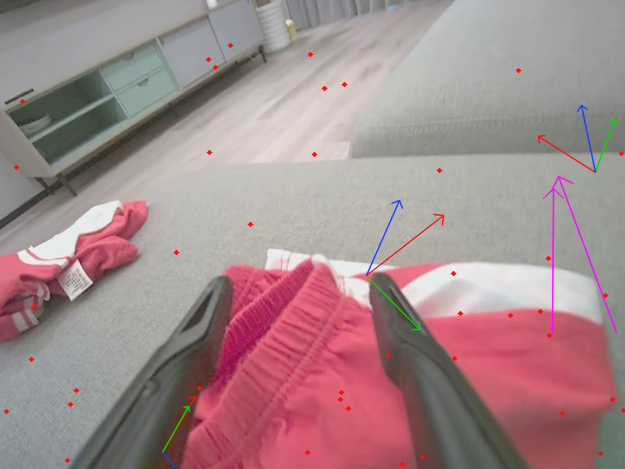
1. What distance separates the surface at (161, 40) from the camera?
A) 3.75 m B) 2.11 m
B)
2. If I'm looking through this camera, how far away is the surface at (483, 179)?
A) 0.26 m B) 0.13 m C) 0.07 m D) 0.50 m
A)
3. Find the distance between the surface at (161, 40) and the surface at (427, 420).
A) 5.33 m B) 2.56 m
B)
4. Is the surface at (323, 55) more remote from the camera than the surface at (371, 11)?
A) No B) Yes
A)
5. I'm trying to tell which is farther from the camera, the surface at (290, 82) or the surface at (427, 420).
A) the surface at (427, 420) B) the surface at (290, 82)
B)
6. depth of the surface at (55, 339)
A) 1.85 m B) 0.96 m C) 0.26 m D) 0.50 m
C)
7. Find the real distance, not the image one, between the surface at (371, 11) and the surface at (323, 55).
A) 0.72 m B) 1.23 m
B)
